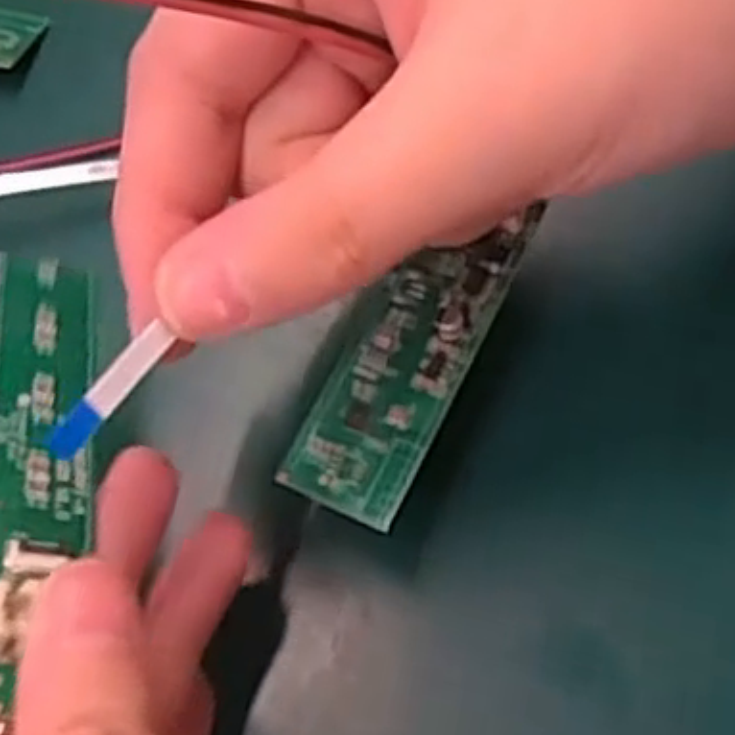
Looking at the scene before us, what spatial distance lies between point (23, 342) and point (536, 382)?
106mm

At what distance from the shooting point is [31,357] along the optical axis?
0.666 feet

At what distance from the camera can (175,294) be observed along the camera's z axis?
166mm

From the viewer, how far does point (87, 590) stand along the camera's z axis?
16.8 centimetres

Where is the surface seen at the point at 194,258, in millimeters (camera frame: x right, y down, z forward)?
(-23, -15, 165)

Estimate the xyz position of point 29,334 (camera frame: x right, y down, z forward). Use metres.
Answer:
(-0.057, -0.006, 0.206)

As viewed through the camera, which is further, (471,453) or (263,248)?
(471,453)

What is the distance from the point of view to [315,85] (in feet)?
0.584

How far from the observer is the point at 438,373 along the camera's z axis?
0.221 metres

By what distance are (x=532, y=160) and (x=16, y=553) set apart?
3.63 inches

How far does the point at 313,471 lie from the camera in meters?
0.217

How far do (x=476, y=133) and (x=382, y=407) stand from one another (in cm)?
7.7

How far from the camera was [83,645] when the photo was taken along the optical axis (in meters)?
0.162

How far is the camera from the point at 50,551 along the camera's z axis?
180mm

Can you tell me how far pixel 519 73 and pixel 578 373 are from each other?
0.112m

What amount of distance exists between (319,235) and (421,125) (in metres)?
0.020

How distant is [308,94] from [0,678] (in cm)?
9.1

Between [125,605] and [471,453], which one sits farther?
[471,453]

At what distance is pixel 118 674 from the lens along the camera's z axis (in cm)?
16.2

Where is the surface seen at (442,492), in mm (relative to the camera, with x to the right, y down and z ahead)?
(15, 25, 252)
